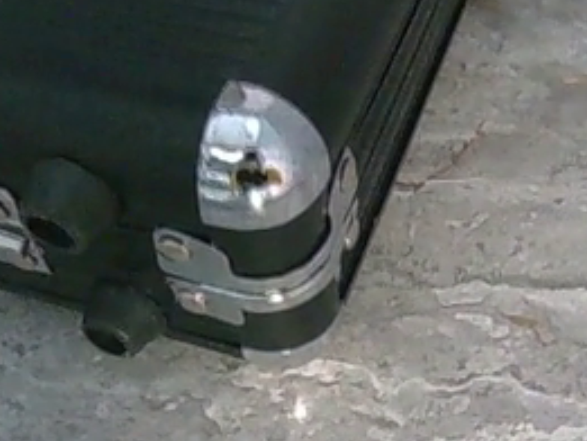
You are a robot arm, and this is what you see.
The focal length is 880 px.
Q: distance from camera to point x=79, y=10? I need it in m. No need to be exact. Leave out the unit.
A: 0.15
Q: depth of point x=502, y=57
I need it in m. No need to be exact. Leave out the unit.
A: 0.23
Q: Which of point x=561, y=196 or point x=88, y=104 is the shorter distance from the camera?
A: point x=88, y=104
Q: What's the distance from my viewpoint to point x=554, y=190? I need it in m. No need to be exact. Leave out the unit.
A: 0.20
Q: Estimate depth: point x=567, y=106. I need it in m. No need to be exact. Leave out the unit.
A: 0.22
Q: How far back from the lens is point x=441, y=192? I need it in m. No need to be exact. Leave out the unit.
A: 0.20
